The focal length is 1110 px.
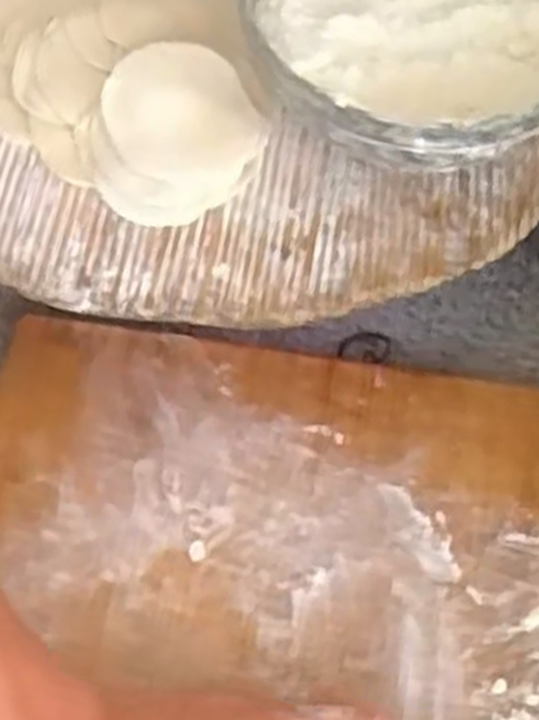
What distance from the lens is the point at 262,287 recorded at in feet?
1.672

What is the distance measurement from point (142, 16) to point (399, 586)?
317 millimetres

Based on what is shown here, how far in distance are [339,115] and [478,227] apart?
0.321 feet

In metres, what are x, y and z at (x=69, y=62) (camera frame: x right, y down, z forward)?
(-0.099, -0.147, 0.548)

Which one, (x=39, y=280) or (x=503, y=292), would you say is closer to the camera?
(x=39, y=280)

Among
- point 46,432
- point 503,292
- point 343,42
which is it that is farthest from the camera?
point 503,292

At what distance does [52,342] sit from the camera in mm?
611

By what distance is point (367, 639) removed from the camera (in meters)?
0.537

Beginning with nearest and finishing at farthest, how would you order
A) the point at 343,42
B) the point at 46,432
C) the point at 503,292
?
the point at 343,42, the point at 46,432, the point at 503,292

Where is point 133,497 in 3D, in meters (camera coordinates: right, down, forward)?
(-0.068, 0.069, 0.564)

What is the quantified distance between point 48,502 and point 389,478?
0.568 ft

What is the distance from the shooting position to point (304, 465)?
0.577m

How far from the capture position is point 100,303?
510 mm

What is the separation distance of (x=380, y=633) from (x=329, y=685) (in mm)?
34

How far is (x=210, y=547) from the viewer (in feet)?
1.822

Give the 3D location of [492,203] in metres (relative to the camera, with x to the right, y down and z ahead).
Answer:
(0.108, -0.076, 0.533)

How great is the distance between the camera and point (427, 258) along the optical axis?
1.703ft

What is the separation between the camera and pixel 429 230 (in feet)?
1.740

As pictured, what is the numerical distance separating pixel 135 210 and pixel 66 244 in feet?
0.118

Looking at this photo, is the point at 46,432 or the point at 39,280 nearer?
the point at 39,280

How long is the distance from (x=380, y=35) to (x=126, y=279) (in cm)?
16.4

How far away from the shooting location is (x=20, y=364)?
606 millimetres

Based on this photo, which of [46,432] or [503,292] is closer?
[46,432]
